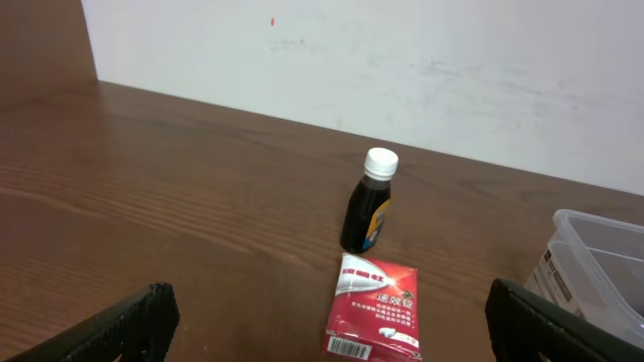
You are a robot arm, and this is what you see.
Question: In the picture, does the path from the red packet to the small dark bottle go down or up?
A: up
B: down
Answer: A: up

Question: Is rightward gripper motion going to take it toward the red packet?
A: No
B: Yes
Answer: B: Yes

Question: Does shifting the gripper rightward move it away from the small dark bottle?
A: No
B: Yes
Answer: A: No

